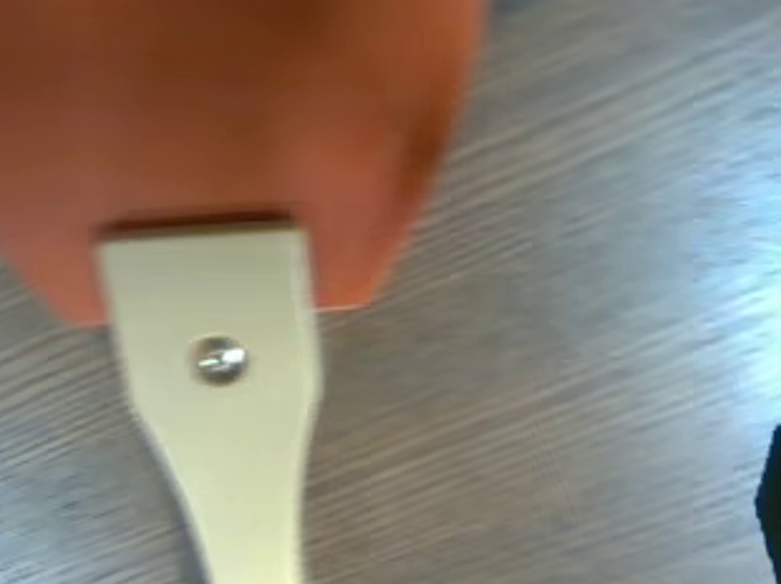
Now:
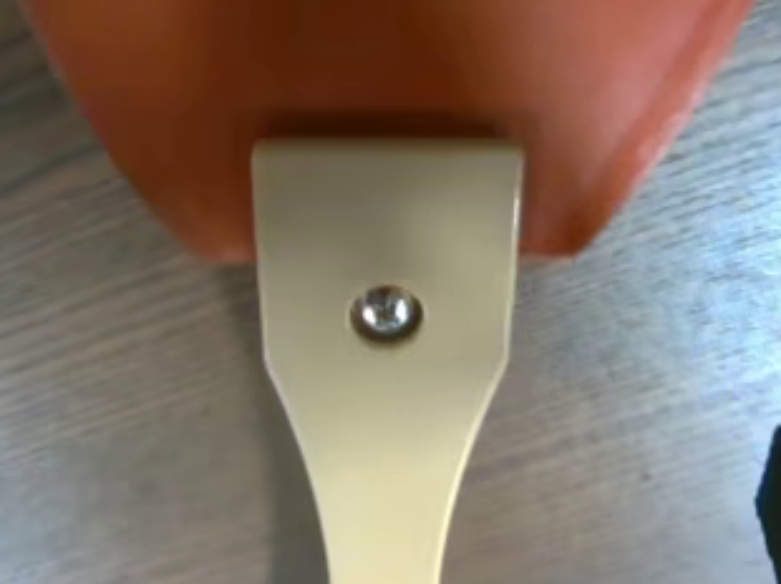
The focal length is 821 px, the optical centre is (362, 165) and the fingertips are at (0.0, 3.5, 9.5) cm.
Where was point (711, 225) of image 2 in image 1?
[489, 272]
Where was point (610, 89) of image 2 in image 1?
[368, 179]
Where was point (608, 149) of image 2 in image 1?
[372, 224]
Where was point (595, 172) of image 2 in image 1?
[366, 241]
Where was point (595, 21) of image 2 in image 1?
[341, 131]
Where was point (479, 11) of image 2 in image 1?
[253, 131]
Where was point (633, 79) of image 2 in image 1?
[384, 170]
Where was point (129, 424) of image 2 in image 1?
[52, 454]
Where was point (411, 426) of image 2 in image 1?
[252, 445]
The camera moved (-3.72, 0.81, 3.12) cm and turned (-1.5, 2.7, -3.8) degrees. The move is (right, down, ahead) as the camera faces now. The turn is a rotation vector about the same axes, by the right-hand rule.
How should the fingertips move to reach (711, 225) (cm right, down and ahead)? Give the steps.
Match in image 1: (489, 272)
Lens distortion: small
With the camera's turn undone = (489, 272) rotated by (1.5, -2.7, 3.8) degrees = (443, 256)
Disparity in x = 443 - 711 = -268 px
Pixels from centre = 443 - 362 = 81 px
Depth = (focal length · move right - pixels from centre · move ahead) / disparity = (821 · (-3.72) - 81 · 3.12) / (-268) = (-3054.12 - 252.72) / (-268) = -3306.84 / (-268) = 12.3 cm
Right of the camera = (x - centre x) · depth / focal length = (711 - 362) · 12.3 / 821 = 5.2 cm
Down from the camera = (y - centre y) · depth / focal length = (225 - 165) · 12.3 / 821 = 0.9 cm
From the fingertips = (right, down, depth) - fingertips = (5.2, 0.9, 12.3) - (0.0, 3.5, 9.5) = (5.2, -2.6, 2.8) cm
Is that point where the fingertips would close? no
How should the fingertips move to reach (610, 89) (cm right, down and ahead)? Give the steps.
Match in image 1: (368, 179)
Lens distortion: small
With the camera's turn undone = (368, 179) rotated by (1.5, -2.7, 3.8) degrees = (329, 157)
Disparity in x = 329 - 610 = -281 px
Pixels from centre = 329 - 362 = -33 px
Depth = (focal length · move right - pixels from centre · move ahead) / disparity = (821 · (-3.72) - (-33) · 3.12) / (-281) = (-3054.12 - (-102.96)) / (-281) = -2951.16 / (-281) = 10.5 cm
Right of the camera = (x - centre x) · depth / focal length = (610 - 362) · 10.5 / 821 = 3.2 cm
Down from the camera = (y - centre y) · depth / focal length = (89 - 165) · 10.5 / 821 = -1.0 cm
From the fingertips = (right, down, depth) - fingertips = (3.2, -1.0, 10.5) - (0.0, 3.5, 9.5) = (3.2, -4.5, 1.0) cm
Is that point where the fingertips would close? no
